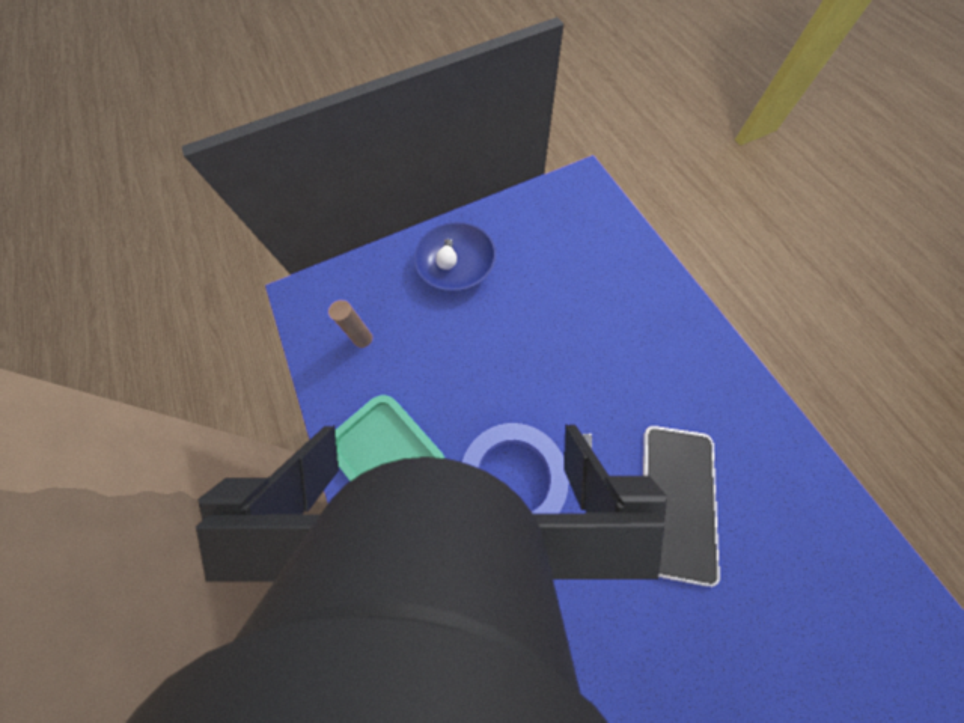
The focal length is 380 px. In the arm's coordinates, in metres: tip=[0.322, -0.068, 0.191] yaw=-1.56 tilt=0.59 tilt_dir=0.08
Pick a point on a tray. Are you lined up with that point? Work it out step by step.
Tray: pixel (380, 437)
Going straight down, the gripper lands at: (479, 483)
Offset right in the image: about -0.112 m
Offset up in the image: about 0.050 m
Image right, in the arm's axes = (cos(yaw), sin(yaw)) = (cos(-1.56), sin(-1.56)) = (0.011, -1.000)
Image up, in the arm's axes = (-sin(yaw), cos(yaw)) = (1.000, 0.011)
Move = offset right * image right + offset up * image up = -0.112 * (0.011, -1.000) + 0.050 * (1.000, 0.011) = (0.049, 0.113) m
New position = tip + move = (0.322, -0.068) + (0.049, 0.113) = (0.371, 0.045) m
Length of the move = sqrt(0.049^2 + 0.113^2) = 0.123 m
Lined up (within 0.02 m)? 0.123 >= 0.02, so no
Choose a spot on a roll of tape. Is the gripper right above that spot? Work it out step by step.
Roll of tape: pixel (538, 445)
Going straight down, the gripper lands at: (479, 483)
Offset right in the image: about 0.063 m
Offset up in the image: about 0.037 m
Image right, in the arm's axes = (cos(yaw), sin(yaw)) = (cos(-1.56), sin(-1.56)) = (0.011, -1.000)
Image up, in the arm's axes = (-sin(yaw), cos(yaw)) = (1.000, 0.011)
Move = offset right * image right + offset up * image up = 0.063 * (0.011, -1.000) + 0.037 * (1.000, 0.011) = (0.038, -0.063) m
New position = tip + move = (0.322, -0.068) + (0.038, -0.063) = (0.360, -0.131) m
Length of the move = sqrt(0.038^2 + (-0.063)^2) = 0.074 m
Lined up (within 0.02 m)? 0.074 >= 0.02, so no
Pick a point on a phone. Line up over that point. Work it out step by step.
Phone: pixel (687, 502)
Going straight down, the gripper lands at: (479, 483)
Offset right in the image: about 0.212 m
Offset up in the image: about -0.019 m
Image right, in the arm's axes = (cos(yaw), sin(yaw)) = (cos(-1.56), sin(-1.56)) = (0.011, -1.000)
Image up, in the arm's axes = (-sin(yaw), cos(yaw)) = (1.000, 0.011)
Move = offset right * image right + offset up * image up = 0.212 * (0.011, -1.000) + (-0.019) * (1.000, 0.011) = (-0.017, -0.212) m
New position = tip + move = (0.322, -0.068) + (-0.017, -0.212) = (0.305, -0.280) m
Length of the move = sqrt((-0.017)^2 + (-0.212)^2) = 0.213 m
Lined up before moving (within 0.02 m)? 0.213 >= 0.02, so no
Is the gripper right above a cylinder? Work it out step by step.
Cylinder: pixel (350, 323)
Going straight down, the gripper lands at: (479, 483)
Offset right in the image: about -0.140 m
Offset up in the image: about 0.166 m
Image right, in the arm's axes = (cos(yaw), sin(yaw)) = (cos(-1.56), sin(-1.56)) = (0.011, -1.000)
Image up, in the arm's axes = (-sin(yaw), cos(yaw)) = (1.000, 0.011)
Move = offset right * image right + offset up * image up = -0.140 * (0.011, -1.000) + 0.166 * (1.000, 0.011) = (0.164, 0.142) m
New position = tip + move = (0.322, -0.068) + (0.164, 0.142) = (0.486, 0.074) m
Length of the move = sqrt(0.164^2 + 0.142^2) = 0.217 m
Lined up (within 0.02 m)? 0.217 >= 0.02, so no
